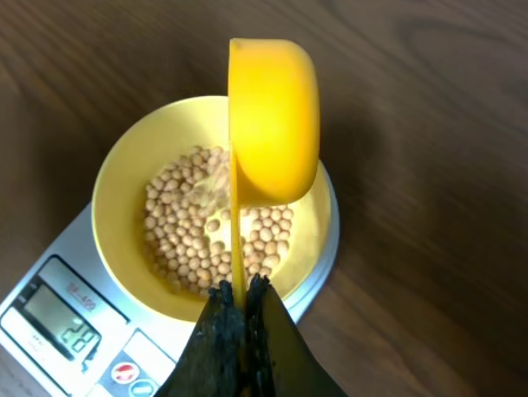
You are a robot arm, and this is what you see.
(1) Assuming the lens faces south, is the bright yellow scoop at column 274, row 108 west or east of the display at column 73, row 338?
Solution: West
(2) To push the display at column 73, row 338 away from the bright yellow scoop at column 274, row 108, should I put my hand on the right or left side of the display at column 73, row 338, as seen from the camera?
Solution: Right
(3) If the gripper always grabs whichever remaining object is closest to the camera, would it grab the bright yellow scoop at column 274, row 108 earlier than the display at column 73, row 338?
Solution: Yes
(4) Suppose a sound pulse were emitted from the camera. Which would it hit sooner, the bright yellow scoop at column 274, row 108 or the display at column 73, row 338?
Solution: The bright yellow scoop
